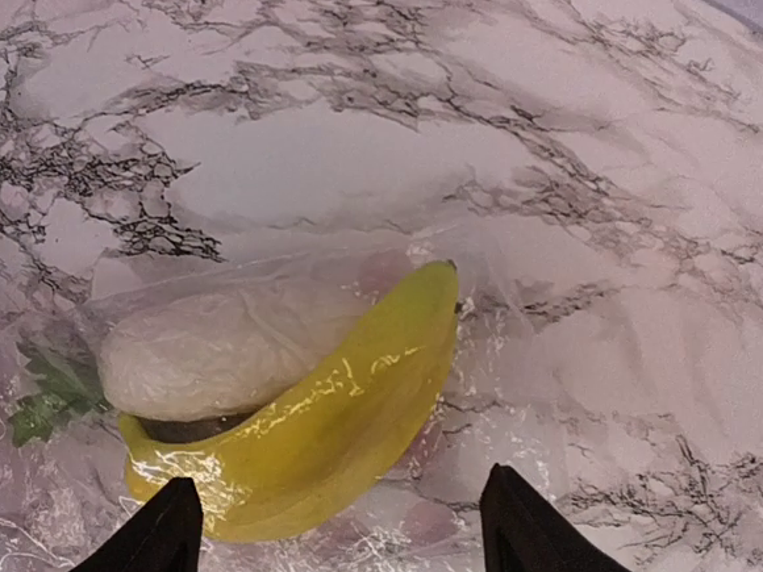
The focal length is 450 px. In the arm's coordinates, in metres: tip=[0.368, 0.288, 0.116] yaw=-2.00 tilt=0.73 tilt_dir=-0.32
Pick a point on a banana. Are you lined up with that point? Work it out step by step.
Banana: at (287, 470)
Spot straight below the gripper: (355, 459)
Error right in the picture ≈ -0.023 m
Error up in the picture ≈ -0.003 m
Picture right, in the arm's axes = (cos(yaw), sin(yaw)) = (cos(-2.00), sin(-2.00)) = (-0.416, -0.909)
Picture up, in the arm's axes = (-sin(yaw), cos(yaw)) = (0.909, -0.416)
Move = error right × picture right + error up × picture up = -0.023 × (-0.416, -0.909) + (-0.003) × (0.909, -0.416) = (0.007, 0.022) m
Goal = tip + move = (0.368, 0.288) + (0.007, 0.022) = (0.375, 0.310) m
Distance to move = √(0.007² + 0.022²) = 0.023 m
Lined up (within 0.02 m)? 0.023 ≥ 0.02, so no
